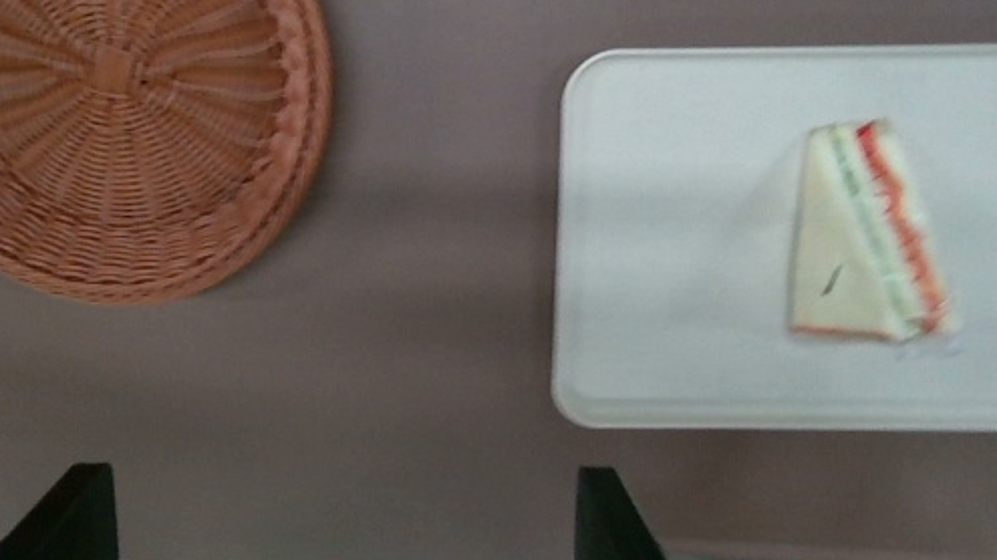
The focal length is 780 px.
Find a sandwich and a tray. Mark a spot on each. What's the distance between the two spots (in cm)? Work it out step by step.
Sandwich: pixel (865, 234), depth ≈ 51.9 cm
Tray: pixel (667, 335), depth ≈ 54.8 cm
Offset across the image ≈ 14.2 cm
Depth offset = 54.8 - 51.9 = 2.9 cm
Straight-line distance = √(offset across the image² + depth offset²) = √(14.2² + 2.9²) = 14.5 cm
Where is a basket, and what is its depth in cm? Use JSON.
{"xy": [91, 55], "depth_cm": 50.7}
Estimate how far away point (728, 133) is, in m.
0.51
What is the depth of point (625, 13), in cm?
49.6
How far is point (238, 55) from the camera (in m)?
0.50
